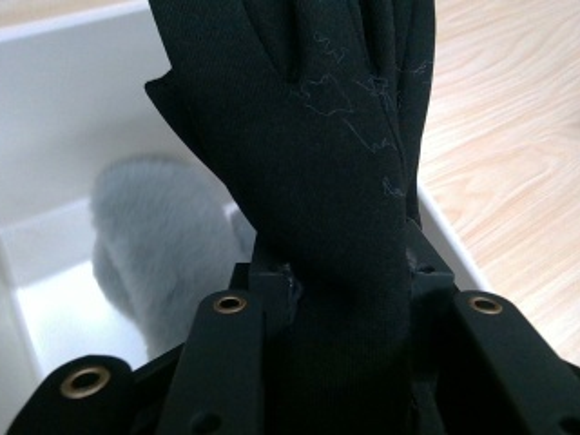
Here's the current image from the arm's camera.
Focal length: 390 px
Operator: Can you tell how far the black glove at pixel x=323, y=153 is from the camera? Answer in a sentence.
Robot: Its depth is about 85 mm.
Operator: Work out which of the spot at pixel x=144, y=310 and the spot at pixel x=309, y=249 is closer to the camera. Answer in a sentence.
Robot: It looks like the spot at pixel x=309, y=249 is nearer.
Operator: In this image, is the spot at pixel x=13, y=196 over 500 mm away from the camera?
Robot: nope
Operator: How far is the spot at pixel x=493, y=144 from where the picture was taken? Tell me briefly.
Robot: About 375 mm.
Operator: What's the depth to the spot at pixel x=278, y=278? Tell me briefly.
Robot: Roughly 83 mm.
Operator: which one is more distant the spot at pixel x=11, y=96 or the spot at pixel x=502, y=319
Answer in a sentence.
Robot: It's the spot at pixel x=11, y=96.
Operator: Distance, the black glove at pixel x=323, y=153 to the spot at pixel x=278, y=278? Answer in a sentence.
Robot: My estimate is 28 mm.
